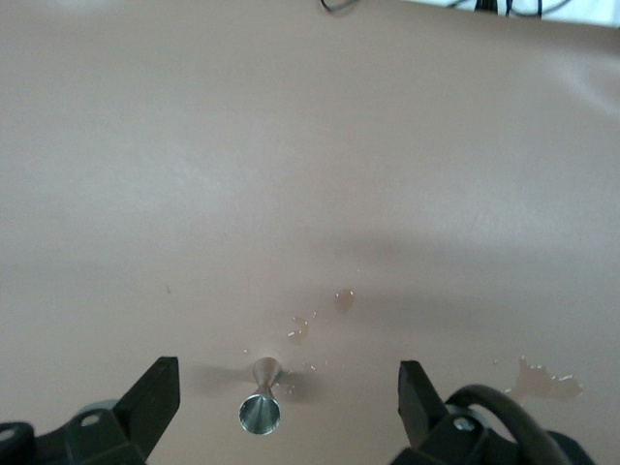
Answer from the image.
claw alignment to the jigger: left by 5.3 cm, then down by 16.4 cm
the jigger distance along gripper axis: 25.5 cm
